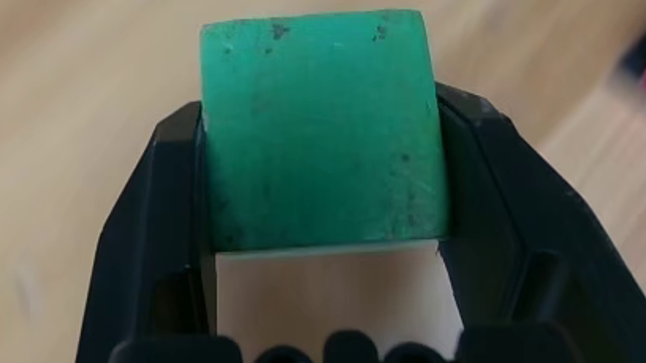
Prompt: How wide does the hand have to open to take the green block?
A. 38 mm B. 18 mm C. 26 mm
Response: A. 38 mm

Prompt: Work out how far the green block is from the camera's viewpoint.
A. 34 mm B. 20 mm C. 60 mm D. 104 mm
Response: D. 104 mm

